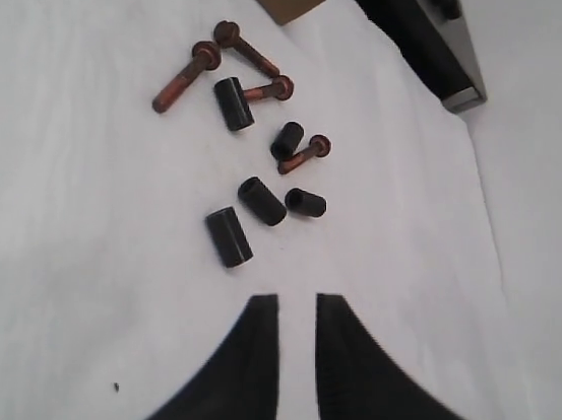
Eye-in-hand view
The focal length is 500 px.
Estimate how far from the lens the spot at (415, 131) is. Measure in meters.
0.703
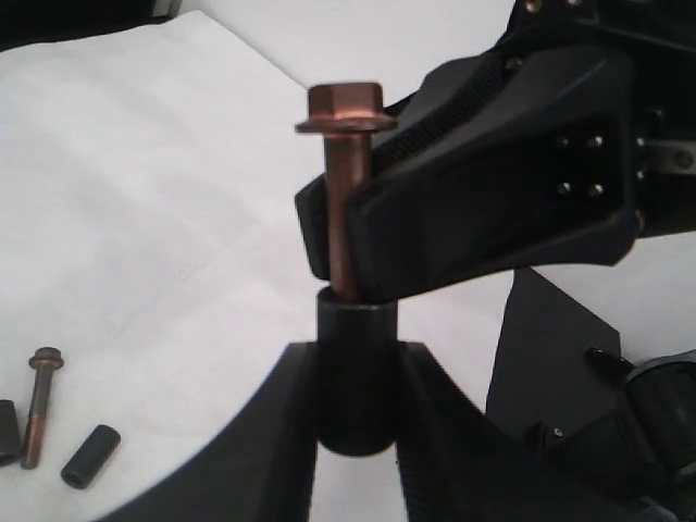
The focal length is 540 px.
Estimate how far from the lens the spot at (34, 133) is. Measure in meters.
0.486
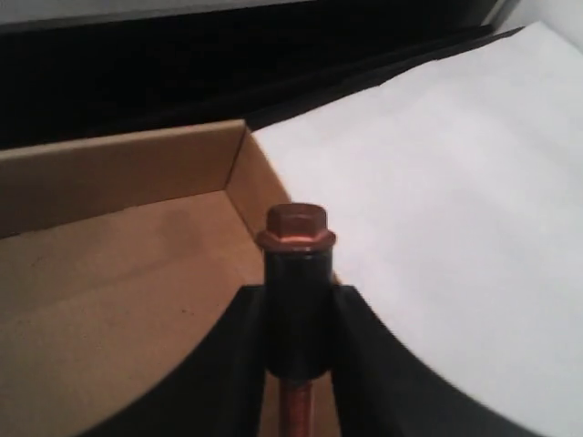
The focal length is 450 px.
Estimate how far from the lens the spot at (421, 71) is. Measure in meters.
0.382
